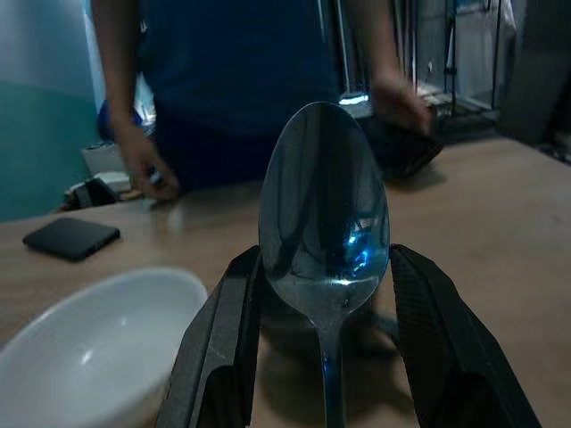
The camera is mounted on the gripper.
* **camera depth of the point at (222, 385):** 2.6 in.
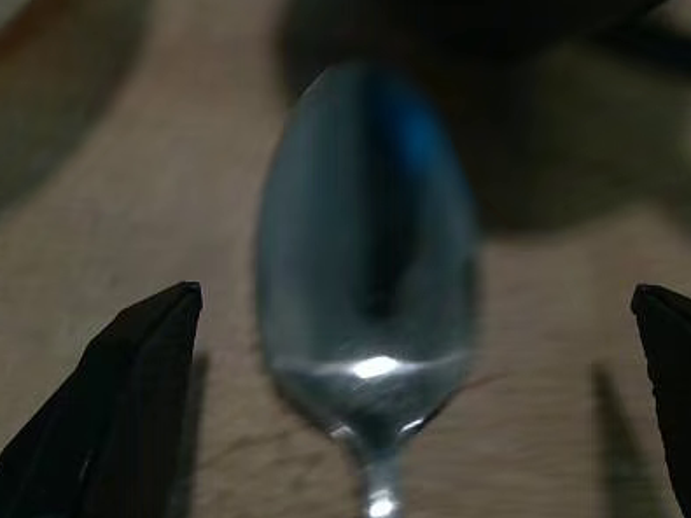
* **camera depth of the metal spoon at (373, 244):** 4.5 in.
